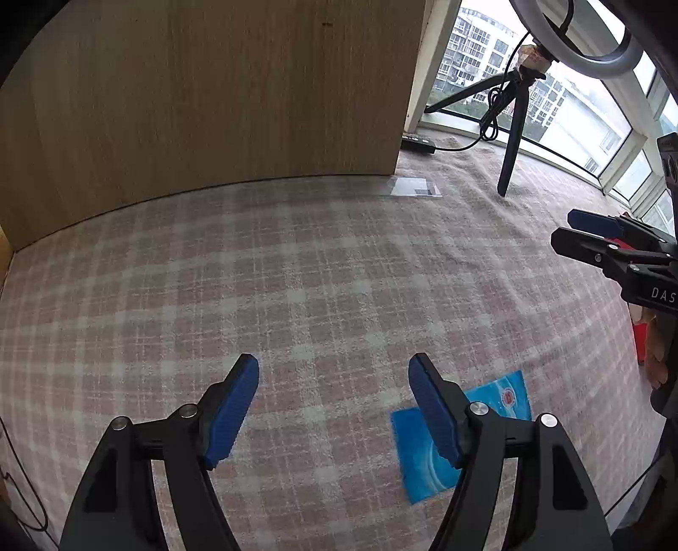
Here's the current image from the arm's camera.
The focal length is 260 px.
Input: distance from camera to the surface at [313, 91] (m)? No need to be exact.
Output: 0.17
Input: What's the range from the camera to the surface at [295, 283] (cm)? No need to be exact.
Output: 18
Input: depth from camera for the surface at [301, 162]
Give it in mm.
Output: 223
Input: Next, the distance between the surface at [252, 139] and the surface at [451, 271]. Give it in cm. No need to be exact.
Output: 21
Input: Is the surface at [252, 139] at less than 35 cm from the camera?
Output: Yep
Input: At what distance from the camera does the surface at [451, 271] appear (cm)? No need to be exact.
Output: 21
